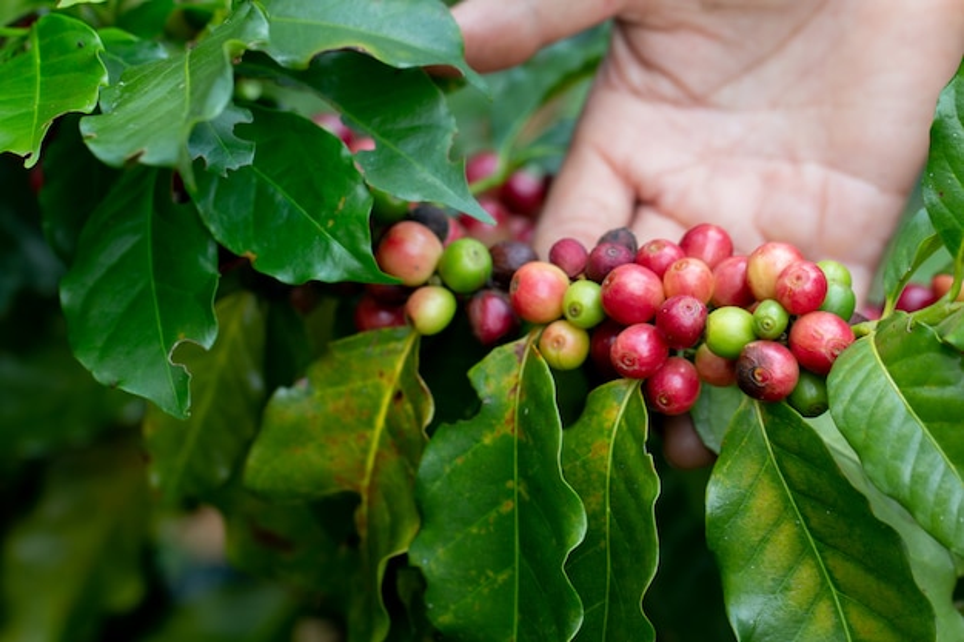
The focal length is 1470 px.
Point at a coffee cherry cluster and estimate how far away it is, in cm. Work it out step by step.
Pixel: (690, 316)
Opposite edges: (508, 294), (853, 334)
Span in pixels = √((853 - 508)² + (334 - 294)²) = 347 px
Actual span ≈ 8.1 cm
Distance from the camera = focal length · actual span / span in pixels = 1470 · 8.1 / 347 = 34.3 cm
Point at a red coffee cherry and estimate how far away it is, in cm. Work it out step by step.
Pixel: (632, 293)
Opposite edges: (601, 288), (664, 299)
Span in pixels = √((664 - 601)² + (299 - 288)²) = 64 px
Actual span ≈ 1.5 cm
Distance from the camera = focal length · actual span / span in pixels = 1470 · 1.5 / 64 = 34.5 cm
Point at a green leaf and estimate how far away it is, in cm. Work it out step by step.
Pixel: (140, 291)
Opposite edges: (140, 393), (143, 168)
Span in pixels = √((143 - 140)² + (393 - 168)²) = 225 px
Actual span ≈ 5.3 cm
Distance from the camera = focal length · actual span / span in pixels = 1470 · 5.3 / 225 = 34.6 cm
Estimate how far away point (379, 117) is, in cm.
35.1
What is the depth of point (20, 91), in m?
0.326
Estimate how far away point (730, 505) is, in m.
0.326
